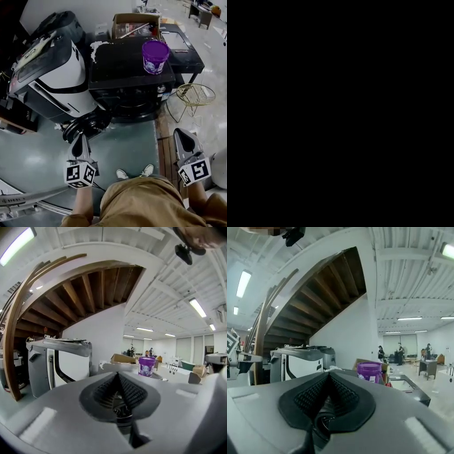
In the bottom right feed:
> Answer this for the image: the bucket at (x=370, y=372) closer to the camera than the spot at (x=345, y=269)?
yes
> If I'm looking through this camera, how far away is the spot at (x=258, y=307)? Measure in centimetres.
168.3 centimetres, roughly.
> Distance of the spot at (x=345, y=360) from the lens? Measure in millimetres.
Maybe 1896 millimetres.
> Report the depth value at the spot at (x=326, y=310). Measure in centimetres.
Looks like 164.7 centimetres.
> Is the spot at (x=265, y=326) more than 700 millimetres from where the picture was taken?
yes
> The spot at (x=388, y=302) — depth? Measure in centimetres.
Looks like 220.0 centimetres.
